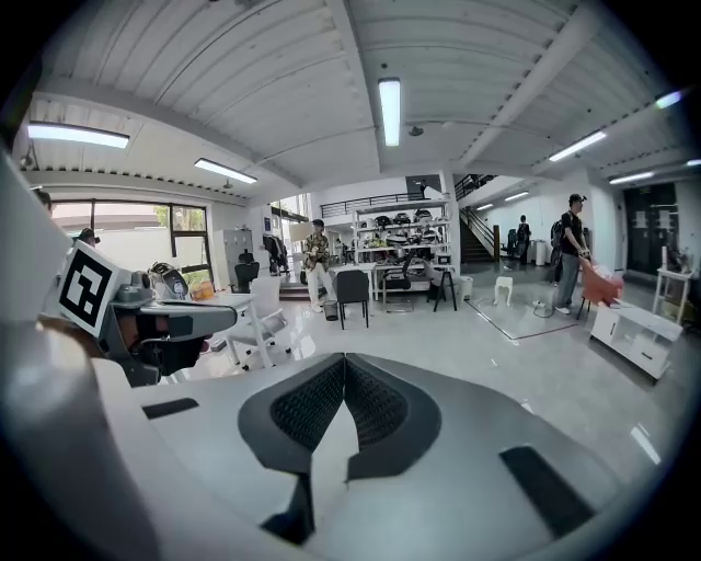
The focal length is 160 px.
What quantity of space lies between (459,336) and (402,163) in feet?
11.606

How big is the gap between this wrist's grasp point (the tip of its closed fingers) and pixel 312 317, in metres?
2.719

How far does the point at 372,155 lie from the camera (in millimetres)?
2596

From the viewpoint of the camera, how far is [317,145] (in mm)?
2357

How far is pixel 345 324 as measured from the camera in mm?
2296

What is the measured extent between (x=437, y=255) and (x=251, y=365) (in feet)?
11.106

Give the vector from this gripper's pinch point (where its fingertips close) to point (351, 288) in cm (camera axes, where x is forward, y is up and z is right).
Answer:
(185.4, -11.4, 4.7)

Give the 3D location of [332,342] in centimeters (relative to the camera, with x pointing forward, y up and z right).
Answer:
(187.3, -80.2, -18.1)

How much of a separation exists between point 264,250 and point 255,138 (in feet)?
10.088

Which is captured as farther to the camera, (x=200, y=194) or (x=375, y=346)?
(x=200, y=194)

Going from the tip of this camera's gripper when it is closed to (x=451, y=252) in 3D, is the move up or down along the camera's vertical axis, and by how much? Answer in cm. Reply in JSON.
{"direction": "up", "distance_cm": 50.9}

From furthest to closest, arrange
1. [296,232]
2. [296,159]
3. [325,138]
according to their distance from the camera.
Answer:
[296,232]
[296,159]
[325,138]

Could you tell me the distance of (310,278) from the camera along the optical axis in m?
2.922

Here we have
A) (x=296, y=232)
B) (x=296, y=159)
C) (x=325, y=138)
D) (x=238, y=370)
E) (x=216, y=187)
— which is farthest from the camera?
(x=296, y=232)

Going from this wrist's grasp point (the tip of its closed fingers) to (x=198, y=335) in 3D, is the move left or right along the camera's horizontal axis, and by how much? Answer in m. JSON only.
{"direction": "left", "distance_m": 0.149}

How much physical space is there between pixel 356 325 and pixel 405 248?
5.620 feet

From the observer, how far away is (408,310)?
8.341 feet

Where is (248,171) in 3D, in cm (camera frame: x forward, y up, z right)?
(277.2, 211.4, -203.8)

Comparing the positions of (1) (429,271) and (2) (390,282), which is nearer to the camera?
(1) (429,271)

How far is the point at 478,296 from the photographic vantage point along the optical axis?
2.665 metres

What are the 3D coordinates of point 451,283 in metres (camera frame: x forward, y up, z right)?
(2.226, -0.128, 1.547)

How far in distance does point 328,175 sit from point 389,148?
1612mm

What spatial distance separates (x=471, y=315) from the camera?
2.038 meters

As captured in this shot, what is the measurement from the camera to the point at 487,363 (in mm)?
1108

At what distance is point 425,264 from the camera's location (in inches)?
95.49

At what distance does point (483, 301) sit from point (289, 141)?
4.180 metres

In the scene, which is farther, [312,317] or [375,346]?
[312,317]
